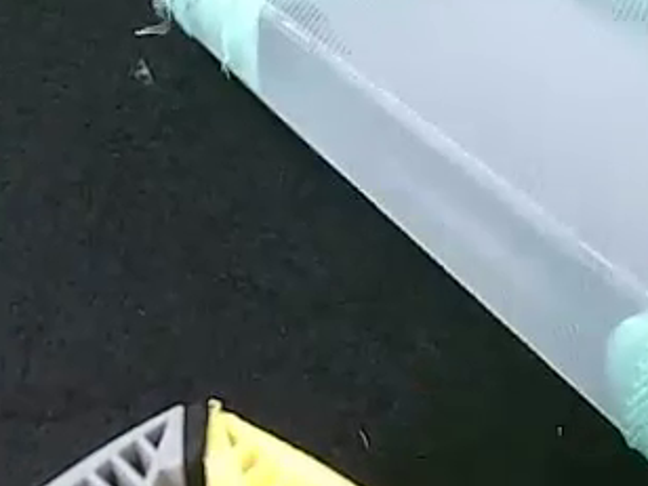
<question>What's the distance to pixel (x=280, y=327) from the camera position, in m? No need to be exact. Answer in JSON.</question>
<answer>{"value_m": 0.24}</answer>
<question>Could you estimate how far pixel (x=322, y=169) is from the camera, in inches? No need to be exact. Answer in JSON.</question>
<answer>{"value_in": 11}</answer>
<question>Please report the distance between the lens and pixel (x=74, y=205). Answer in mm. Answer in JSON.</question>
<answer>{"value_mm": 260}</answer>
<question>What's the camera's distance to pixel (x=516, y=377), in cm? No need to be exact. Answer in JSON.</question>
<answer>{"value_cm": 23}</answer>
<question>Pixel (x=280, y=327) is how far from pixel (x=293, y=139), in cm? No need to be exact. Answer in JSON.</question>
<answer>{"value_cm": 6}</answer>
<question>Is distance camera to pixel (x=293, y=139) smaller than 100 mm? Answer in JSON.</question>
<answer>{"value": false}</answer>
